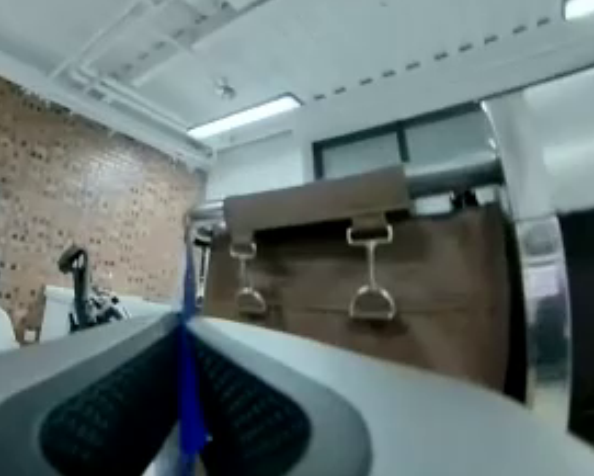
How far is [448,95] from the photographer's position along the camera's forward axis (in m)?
3.080

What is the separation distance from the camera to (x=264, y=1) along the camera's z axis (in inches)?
71.15

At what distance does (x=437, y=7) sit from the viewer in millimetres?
2280

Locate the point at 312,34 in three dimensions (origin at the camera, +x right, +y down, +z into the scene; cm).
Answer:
(21.6, -163.0, 243.8)

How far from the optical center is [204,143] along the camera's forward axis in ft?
12.620

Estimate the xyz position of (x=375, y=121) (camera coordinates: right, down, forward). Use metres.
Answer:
(0.848, -1.136, 3.352)

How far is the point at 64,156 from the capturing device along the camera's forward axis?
7.903 ft

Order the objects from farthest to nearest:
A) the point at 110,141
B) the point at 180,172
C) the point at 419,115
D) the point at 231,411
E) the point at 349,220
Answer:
the point at 180,172
the point at 419,115
the point at 110,141
the point at 349,220
the point at 231,411

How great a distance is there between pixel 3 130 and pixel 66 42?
0.969 metres

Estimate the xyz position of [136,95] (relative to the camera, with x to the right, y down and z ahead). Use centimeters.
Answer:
(-149.5, -134.2, 269.6)

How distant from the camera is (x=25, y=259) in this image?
2.122m

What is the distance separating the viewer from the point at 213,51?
246.1cm

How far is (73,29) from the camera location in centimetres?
187.0

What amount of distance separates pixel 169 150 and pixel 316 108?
172.6 centimetres

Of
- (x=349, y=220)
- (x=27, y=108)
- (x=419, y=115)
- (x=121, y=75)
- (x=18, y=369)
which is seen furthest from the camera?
(x=419, y=115)

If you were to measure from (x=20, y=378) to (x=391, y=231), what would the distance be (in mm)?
217

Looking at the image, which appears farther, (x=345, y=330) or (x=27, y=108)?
(x=27, y=108)

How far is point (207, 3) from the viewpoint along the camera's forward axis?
6.280ft

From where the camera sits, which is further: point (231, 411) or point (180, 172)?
point (180, 172)

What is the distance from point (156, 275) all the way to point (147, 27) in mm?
2476

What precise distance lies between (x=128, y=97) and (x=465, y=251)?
323.3 centimetres

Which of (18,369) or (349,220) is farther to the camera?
(349,220)

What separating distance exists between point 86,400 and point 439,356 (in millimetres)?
216
